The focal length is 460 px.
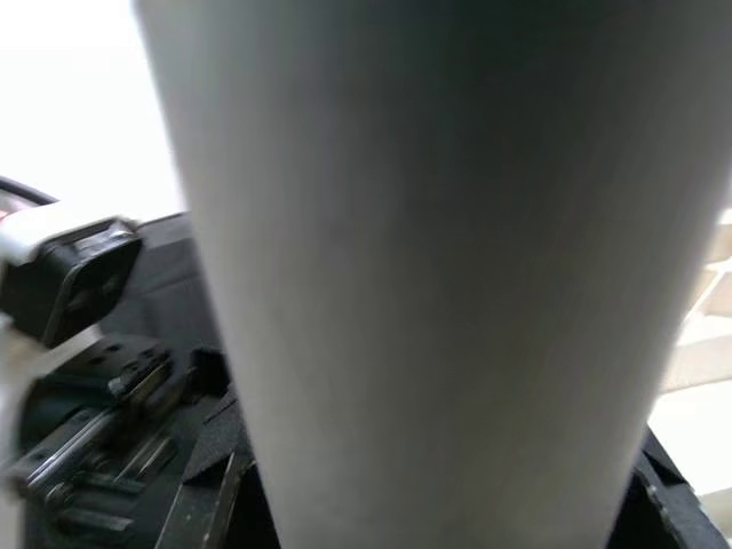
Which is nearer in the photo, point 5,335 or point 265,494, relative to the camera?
point 265,494

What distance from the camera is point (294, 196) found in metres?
0.04

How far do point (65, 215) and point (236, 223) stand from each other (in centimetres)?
12.2

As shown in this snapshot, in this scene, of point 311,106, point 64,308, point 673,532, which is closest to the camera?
point 311,106

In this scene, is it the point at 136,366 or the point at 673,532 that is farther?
the point at 136,366

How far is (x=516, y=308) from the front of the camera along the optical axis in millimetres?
46

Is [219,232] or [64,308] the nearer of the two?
[219,232]

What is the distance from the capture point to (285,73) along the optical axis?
0.04 metres

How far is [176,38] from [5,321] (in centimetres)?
13.8

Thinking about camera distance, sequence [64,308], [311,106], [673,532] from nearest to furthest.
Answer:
[311,106] → [673,532] → [64,308]

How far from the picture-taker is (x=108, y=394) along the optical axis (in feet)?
0.48

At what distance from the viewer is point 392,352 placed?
1.88 inches

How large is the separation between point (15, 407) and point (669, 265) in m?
0.18

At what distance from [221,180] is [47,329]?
4.79 inches

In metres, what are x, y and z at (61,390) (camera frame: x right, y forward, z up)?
(-0.098, 0.148, -0.039)

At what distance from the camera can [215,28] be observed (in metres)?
0.04

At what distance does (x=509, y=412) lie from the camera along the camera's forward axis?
0.05 m

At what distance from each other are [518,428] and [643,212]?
28 millimetres

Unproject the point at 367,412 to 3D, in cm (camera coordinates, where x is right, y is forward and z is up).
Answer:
(0.0, 5.2, -1.6)

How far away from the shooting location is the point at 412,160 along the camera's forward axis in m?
0.04

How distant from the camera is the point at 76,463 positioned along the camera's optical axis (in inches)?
5.44

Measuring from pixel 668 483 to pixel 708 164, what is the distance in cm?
4.7

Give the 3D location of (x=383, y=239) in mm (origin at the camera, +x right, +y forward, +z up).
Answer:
(2, 42, 3)
